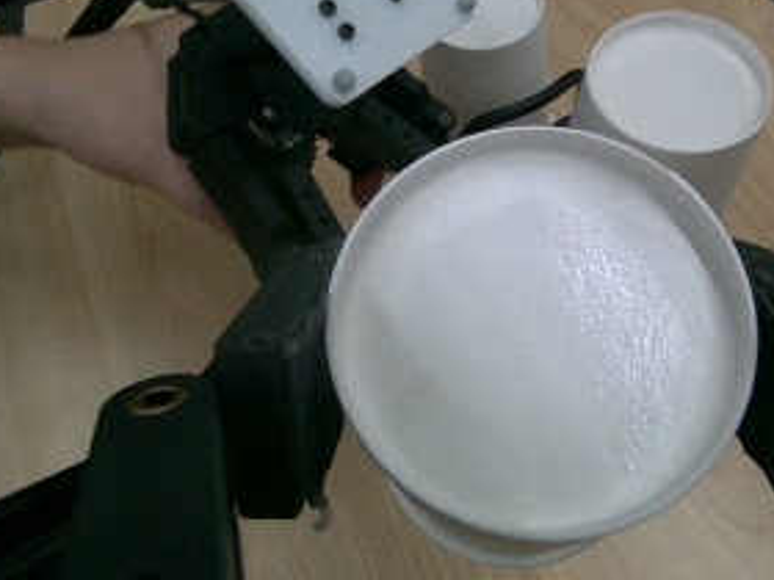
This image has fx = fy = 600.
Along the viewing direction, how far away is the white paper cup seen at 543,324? 7.9 centimeters.
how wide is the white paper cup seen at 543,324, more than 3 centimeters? Yes.
